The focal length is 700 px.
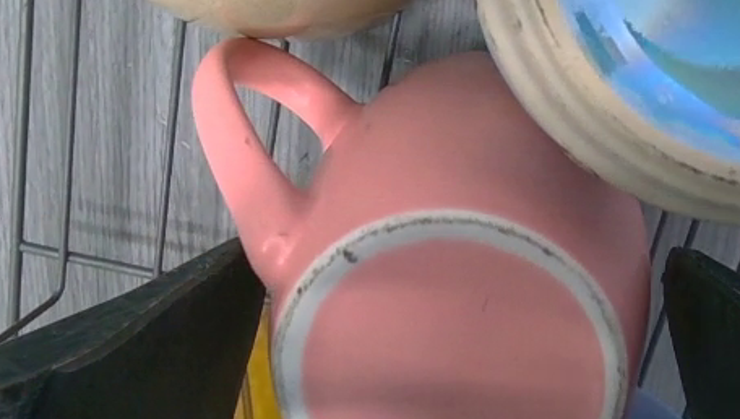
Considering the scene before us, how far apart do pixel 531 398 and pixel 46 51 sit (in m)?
0.203

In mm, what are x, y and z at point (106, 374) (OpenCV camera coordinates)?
(-32, 20, 93)

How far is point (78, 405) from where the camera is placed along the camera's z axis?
8.8 cm

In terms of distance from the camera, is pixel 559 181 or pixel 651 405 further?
pixel 651 405

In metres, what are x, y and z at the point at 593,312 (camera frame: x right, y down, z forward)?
(0.034, 0.016, 0.104)

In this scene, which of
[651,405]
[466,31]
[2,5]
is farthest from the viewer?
[2,5]

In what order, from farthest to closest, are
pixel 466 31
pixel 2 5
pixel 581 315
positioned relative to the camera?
pixel 2 5, pixel 466 31, pixel 581 315

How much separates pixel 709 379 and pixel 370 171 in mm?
68

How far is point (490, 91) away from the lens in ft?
0.455

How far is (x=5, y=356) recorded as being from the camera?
92mm

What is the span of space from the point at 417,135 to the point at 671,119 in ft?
0.176

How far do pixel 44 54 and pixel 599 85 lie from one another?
0.696ft

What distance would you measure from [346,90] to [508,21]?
14.5cm

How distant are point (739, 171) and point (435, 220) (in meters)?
0.043

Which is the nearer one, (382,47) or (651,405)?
(651,405)

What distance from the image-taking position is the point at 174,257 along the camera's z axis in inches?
10.26

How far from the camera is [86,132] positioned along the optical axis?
0.250 metres

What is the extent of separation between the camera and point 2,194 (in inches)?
10.37

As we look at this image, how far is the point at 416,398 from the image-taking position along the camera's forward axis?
0.114 meters

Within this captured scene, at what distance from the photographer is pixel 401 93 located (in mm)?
154

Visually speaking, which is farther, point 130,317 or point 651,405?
point 651,405

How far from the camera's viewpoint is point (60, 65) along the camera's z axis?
24.4cm

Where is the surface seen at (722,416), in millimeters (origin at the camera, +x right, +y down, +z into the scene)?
(57, 34, 108)
